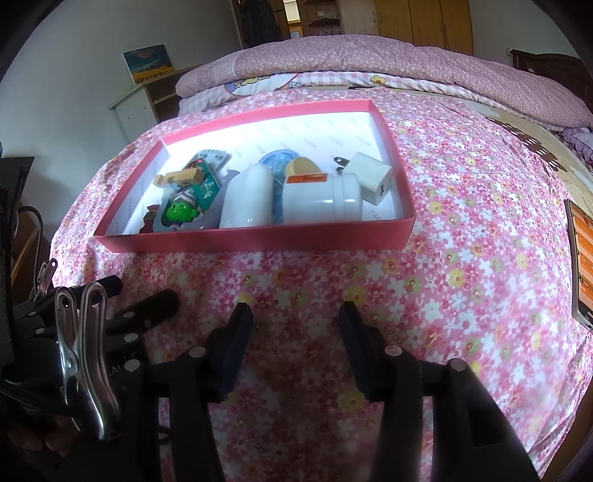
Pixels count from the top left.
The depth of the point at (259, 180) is 14.1 centimeters.
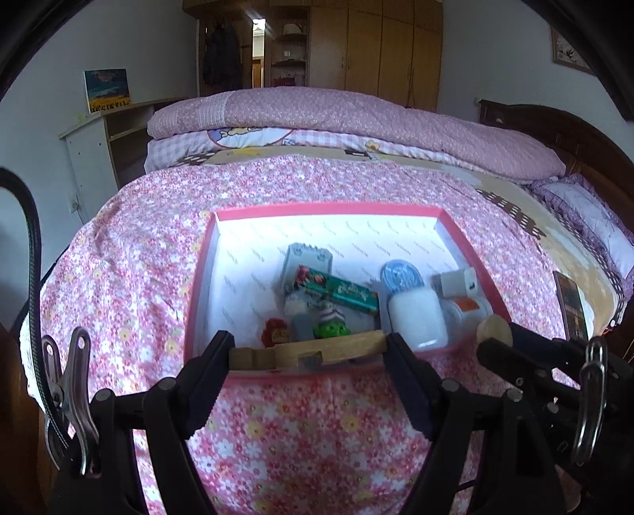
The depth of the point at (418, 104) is 221.4 centimeters.
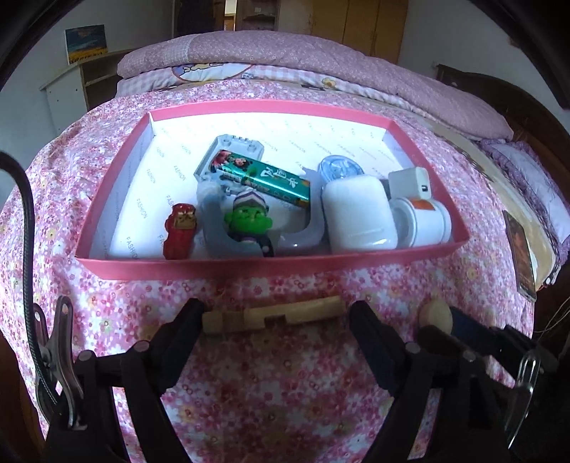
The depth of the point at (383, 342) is 7.4 centimeters.
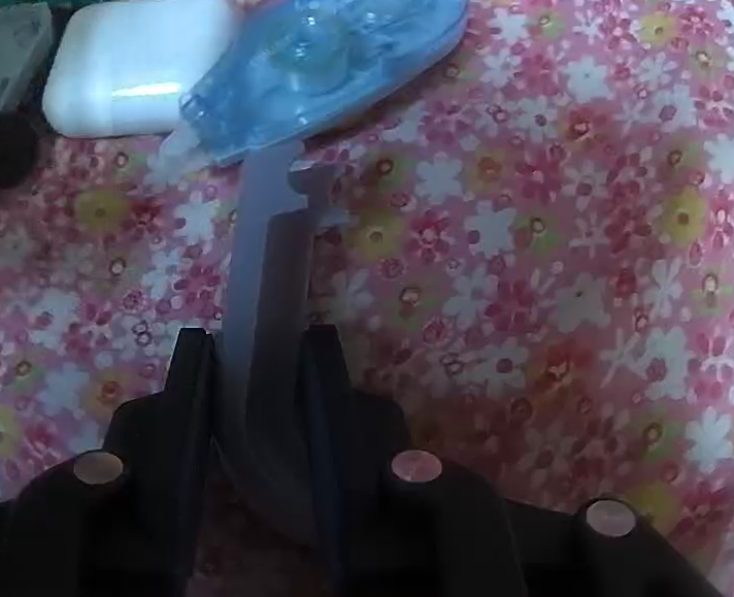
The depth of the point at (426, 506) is 7.8 centimeters.
